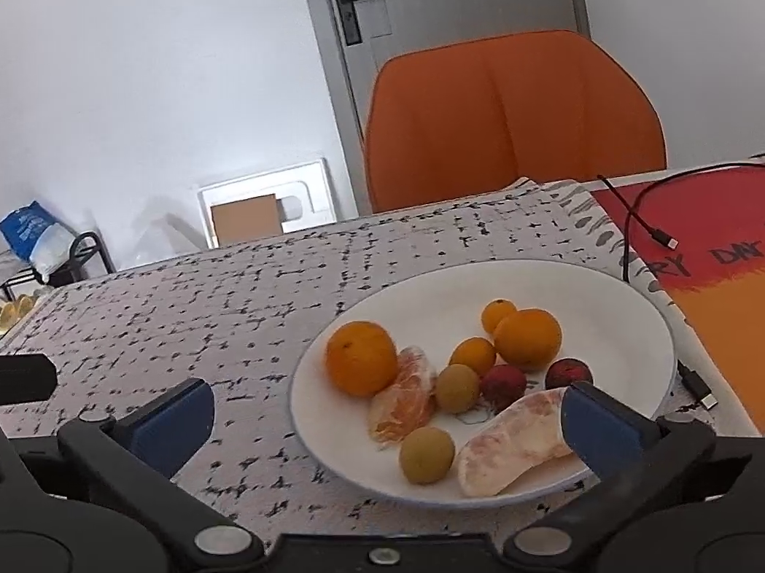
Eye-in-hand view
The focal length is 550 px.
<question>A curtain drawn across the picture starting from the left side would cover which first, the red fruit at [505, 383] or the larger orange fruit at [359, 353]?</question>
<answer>the larger orange fruit</answer>
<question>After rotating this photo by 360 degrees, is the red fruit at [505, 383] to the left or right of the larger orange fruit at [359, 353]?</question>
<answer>right</answer>
